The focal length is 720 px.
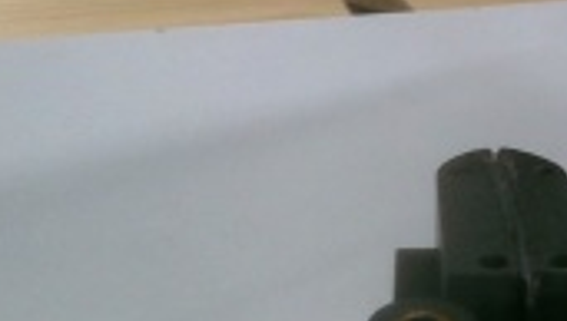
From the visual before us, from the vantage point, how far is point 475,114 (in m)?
0.33

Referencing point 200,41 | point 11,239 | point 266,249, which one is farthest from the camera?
point 200,41

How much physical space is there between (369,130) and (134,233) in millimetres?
110

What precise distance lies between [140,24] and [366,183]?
11.6 cm

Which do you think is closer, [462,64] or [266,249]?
[266,249]

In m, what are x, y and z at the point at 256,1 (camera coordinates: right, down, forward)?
(-0.011, -0.076, 0.353)

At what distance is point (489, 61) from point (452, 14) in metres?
0.03

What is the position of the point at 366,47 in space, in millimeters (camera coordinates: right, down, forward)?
(38, -51, 325)

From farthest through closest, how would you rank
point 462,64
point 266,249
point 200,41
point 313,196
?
point 462,64
point 200,41
point 313,196
point 266,249

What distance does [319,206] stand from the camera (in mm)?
255

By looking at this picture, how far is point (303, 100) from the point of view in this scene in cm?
28.5

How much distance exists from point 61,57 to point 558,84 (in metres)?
0.26

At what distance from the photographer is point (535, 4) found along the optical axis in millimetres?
435

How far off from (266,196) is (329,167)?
33 millimetres

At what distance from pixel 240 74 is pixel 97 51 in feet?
0.17

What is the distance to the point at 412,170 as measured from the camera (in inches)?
11.35

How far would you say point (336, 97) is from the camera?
11.66 inches

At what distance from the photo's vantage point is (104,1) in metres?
0.31

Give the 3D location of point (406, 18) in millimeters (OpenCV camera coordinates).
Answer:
(62, -72, 358)

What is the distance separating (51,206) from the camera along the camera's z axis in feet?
0.70

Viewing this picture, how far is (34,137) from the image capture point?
22.6 centimetres

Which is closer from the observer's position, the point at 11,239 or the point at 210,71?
the point at 11,239
